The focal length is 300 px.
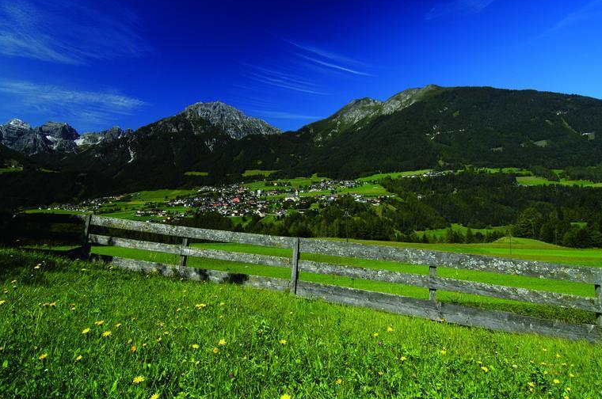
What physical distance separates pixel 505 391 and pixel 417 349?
4.48 ft

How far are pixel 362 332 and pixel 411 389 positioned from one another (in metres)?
2.17

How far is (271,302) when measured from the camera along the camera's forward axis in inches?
274

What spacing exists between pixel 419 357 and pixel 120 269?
9.06m

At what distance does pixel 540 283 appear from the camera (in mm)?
21930

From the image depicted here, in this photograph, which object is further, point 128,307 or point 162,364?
point 128,307

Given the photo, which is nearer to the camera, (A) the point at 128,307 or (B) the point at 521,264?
(A) the point at 128,307

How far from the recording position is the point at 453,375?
141 inches

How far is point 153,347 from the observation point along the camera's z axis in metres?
3.89

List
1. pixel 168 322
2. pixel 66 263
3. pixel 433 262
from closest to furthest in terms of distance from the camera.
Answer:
1. pixel 168 322
2. pixel 433 262
3. pixel 66 263

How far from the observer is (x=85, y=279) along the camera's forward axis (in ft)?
24.1

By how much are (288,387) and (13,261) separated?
914 centimetres

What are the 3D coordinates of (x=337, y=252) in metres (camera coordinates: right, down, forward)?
(1.02, 1.47, 8.21)

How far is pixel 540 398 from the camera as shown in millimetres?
3209

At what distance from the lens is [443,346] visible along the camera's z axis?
4876mm

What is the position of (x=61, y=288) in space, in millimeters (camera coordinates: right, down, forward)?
(-5094, 1908, 6343)

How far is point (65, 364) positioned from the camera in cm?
327

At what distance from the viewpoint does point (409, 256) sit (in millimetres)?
7613

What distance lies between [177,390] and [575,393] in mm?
4527

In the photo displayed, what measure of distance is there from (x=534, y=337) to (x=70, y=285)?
10.0 m

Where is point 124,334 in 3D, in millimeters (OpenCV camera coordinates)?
(-2498, 1923, 4223)

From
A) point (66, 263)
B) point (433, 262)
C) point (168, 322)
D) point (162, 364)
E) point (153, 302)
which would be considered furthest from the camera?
point (66, 263)

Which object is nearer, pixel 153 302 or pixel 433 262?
pixel 153 302
